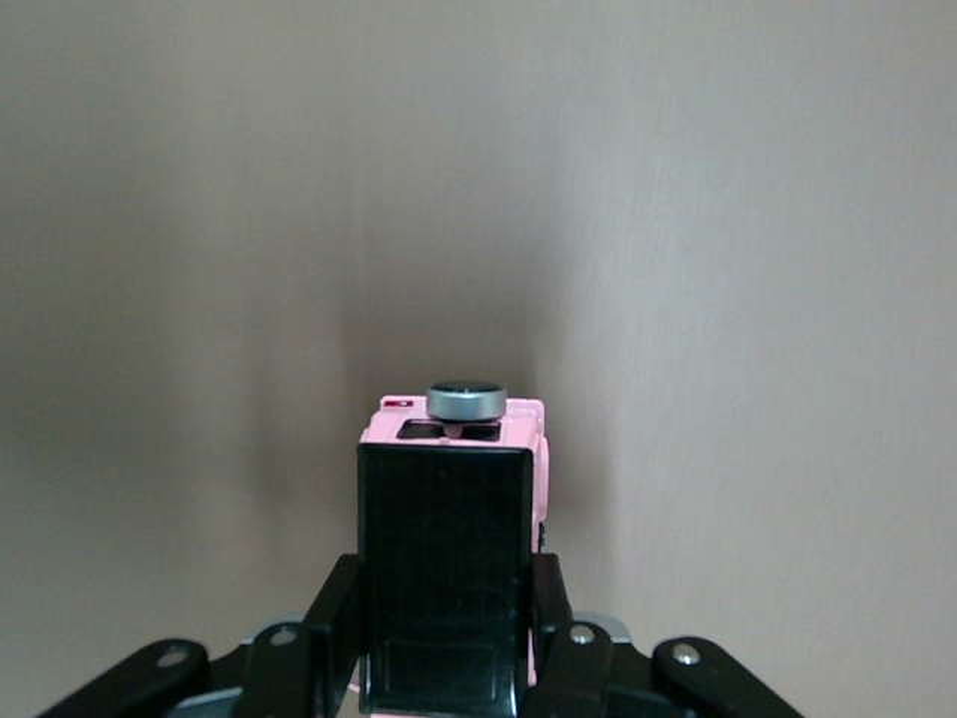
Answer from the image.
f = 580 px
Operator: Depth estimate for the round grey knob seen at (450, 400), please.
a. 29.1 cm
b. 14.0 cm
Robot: b
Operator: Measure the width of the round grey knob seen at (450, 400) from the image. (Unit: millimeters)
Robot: 10 mm
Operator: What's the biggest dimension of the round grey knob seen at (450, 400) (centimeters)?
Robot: 1.9 cm
